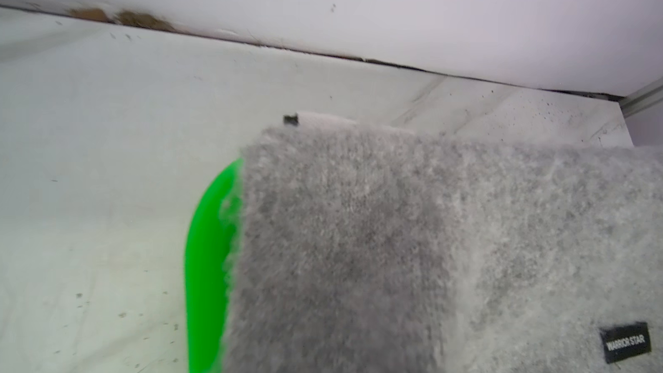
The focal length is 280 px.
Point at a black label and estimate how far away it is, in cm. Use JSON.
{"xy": [627, 341], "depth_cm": 13.3}
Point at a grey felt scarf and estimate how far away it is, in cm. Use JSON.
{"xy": [488, 266], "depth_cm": 9.5}
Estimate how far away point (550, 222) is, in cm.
10.2
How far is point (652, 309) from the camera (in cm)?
13.6
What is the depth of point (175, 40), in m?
0.257
